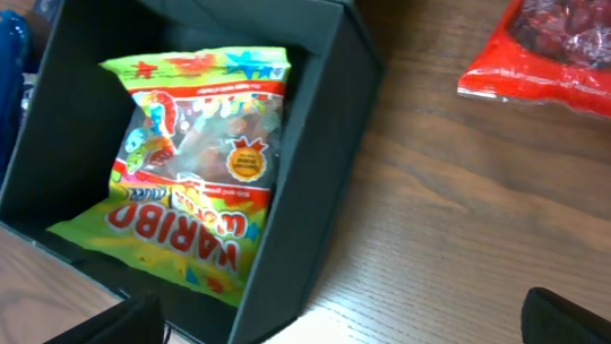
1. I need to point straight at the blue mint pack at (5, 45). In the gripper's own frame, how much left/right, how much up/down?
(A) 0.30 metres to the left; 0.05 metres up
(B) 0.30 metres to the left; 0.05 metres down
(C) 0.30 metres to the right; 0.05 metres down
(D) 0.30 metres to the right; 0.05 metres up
A
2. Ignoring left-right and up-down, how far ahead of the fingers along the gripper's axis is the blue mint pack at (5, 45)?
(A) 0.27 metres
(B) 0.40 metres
A
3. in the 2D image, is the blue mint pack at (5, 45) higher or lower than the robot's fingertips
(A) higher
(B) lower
A
